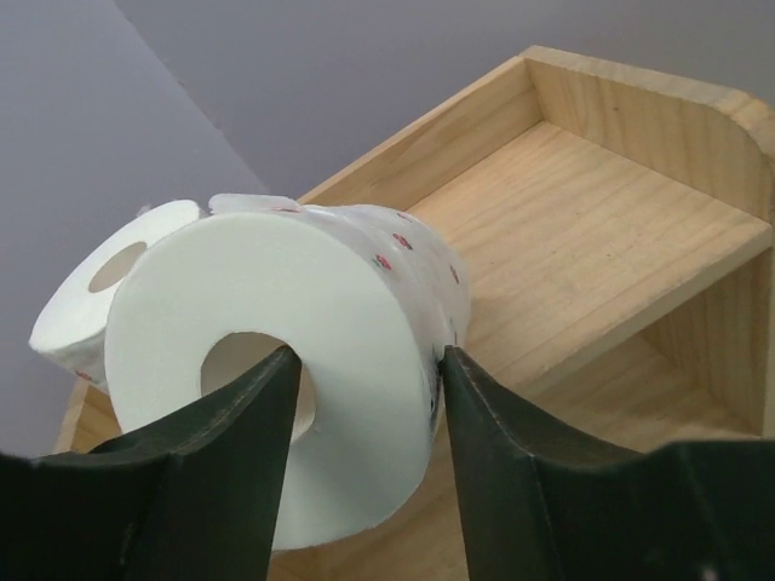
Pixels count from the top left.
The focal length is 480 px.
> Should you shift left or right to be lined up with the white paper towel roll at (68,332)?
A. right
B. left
B. left
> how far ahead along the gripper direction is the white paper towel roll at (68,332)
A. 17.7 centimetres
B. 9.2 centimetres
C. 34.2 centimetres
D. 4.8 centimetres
D. 4.8 centimetres
